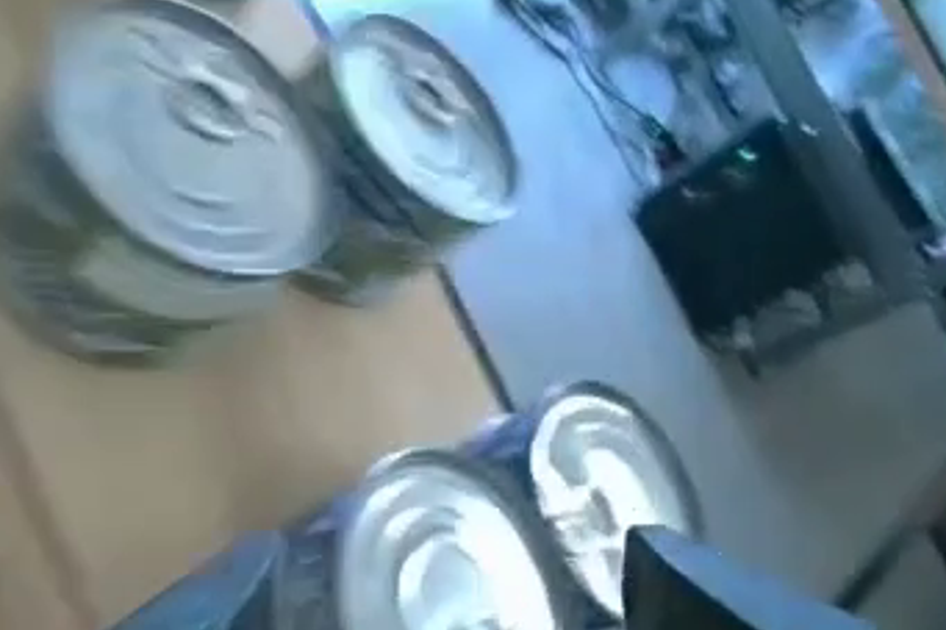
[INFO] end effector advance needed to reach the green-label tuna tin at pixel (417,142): 21.5 centimetres
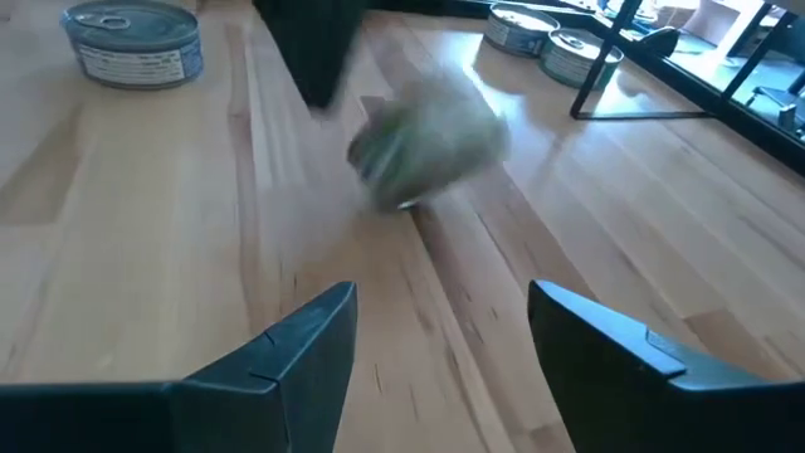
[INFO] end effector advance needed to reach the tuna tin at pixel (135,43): 20.7 centimetres
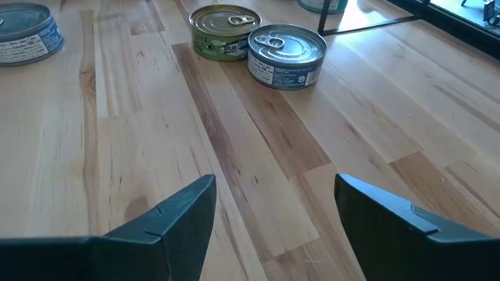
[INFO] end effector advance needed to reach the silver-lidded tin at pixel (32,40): 19.2 centimetres
